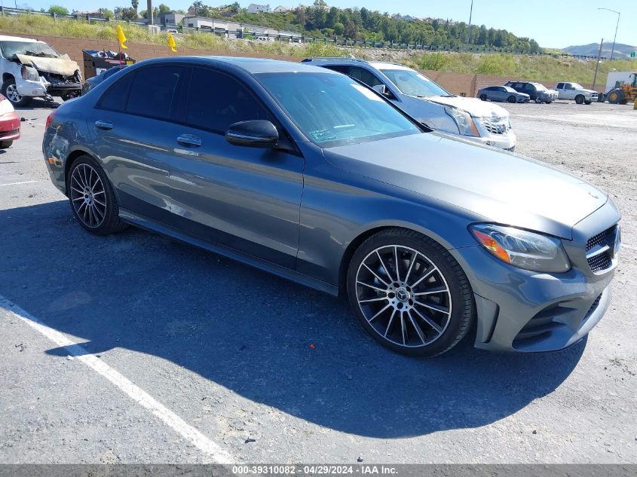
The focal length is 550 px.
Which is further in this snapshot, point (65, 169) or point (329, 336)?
point (65, 169)

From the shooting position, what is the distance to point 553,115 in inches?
1076

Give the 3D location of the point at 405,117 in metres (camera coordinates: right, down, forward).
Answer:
(0.77, -1.07, 4.83)

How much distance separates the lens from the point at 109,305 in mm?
3947

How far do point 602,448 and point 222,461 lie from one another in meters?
1.84

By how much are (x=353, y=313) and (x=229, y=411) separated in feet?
3.74

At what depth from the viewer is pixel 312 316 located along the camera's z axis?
154 inches

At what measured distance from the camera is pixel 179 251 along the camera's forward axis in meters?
5.06

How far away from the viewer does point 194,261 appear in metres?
4.83

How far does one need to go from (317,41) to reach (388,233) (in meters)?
69.2

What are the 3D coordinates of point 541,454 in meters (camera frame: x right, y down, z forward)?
(1.08, 1.04, 2.63)

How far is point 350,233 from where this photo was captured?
346cm

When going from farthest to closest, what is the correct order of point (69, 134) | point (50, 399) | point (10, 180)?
point (10, 180)
point (69, 134)
point (50, 399)

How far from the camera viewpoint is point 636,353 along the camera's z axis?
360cm

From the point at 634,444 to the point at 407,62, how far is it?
6135 cm

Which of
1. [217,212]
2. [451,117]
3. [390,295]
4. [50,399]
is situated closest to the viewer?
[50,399]

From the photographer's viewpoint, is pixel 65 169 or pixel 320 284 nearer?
pixel 320 284

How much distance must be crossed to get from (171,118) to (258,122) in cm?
114

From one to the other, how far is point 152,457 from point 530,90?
4441 centimetres

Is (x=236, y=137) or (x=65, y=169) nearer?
(x=236, y=137)

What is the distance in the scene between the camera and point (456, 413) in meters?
2.92

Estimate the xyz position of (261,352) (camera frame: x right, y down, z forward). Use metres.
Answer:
(-0.36, 0.71, 3.42)

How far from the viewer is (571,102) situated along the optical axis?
1855 inches
